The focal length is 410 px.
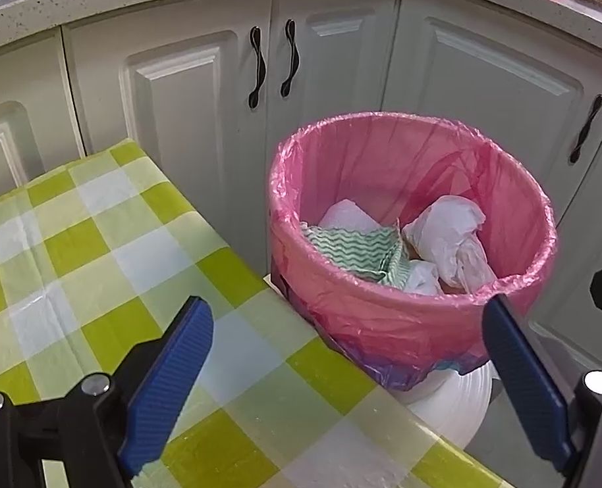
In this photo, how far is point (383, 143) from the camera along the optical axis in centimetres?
40.5

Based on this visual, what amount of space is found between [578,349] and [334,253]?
27.74 inches

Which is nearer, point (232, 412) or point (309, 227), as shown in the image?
point (232, 412)

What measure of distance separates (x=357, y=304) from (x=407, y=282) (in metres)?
0.121

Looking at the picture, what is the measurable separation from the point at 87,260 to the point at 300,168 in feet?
0.692

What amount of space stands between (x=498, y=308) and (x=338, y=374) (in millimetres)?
197

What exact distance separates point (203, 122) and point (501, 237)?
0.423 metres

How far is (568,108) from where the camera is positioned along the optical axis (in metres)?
0.522

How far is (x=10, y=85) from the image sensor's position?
1.074 feet

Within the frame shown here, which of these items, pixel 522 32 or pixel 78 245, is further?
pixel 522 32

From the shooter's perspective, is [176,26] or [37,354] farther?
[176,26]

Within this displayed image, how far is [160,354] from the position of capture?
0.299 ft

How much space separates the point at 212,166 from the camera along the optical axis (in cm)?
61.9

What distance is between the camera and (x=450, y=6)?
0.586 meters

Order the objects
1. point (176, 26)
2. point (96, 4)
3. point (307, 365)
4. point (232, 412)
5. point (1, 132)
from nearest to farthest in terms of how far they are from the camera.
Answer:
1. point (232, 412)
2. point (307, 365)
3. point (96, 4)
4. point (1, 132)
5. point (176, 26)

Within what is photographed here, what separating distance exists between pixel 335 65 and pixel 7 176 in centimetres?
55.5

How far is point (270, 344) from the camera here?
11.38 inches

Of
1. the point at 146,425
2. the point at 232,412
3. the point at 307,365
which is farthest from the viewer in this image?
the point at 307,365

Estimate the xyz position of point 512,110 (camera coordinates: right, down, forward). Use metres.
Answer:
(0.360, -0.225, 0.603)

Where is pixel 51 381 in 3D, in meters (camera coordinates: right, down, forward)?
(-0.185, 0.105, 0.247)

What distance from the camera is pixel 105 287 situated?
1.016ft

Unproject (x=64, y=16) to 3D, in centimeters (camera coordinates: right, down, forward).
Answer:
(-24.3, -21.2, 30.5)

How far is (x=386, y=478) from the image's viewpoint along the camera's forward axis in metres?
0.223
